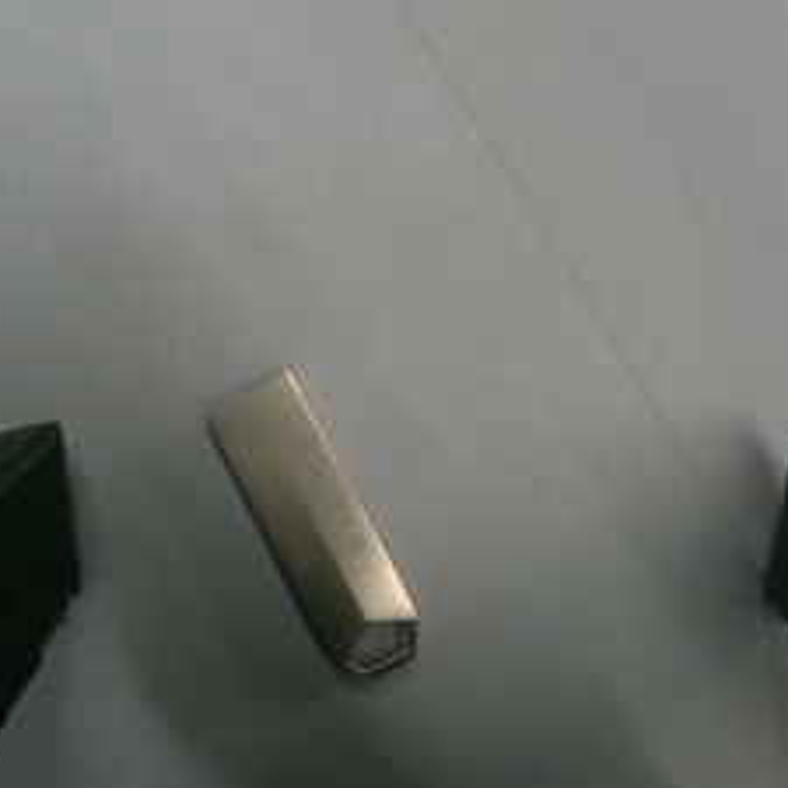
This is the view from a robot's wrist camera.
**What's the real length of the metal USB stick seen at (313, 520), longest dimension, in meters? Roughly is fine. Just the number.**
0.04

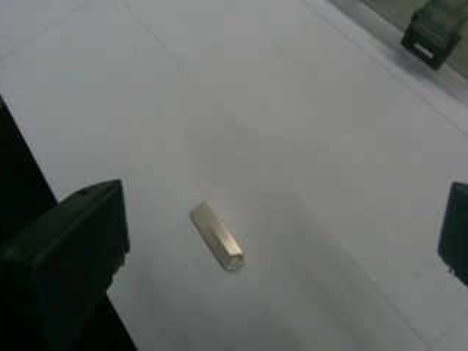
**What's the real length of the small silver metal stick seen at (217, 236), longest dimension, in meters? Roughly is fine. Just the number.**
0.04

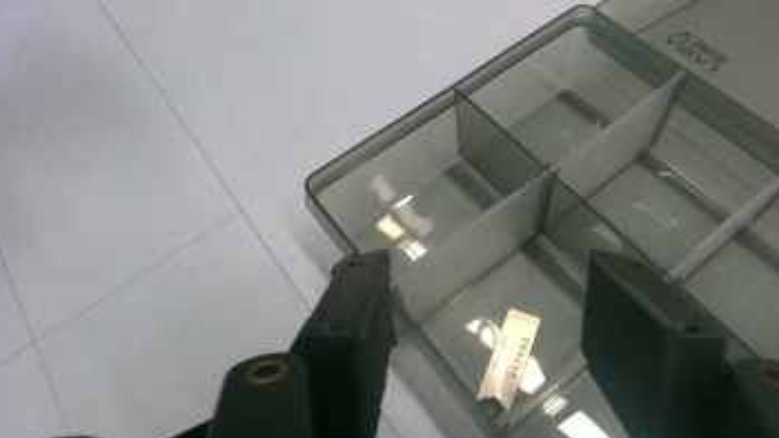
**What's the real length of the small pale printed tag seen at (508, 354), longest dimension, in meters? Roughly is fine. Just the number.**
0.03

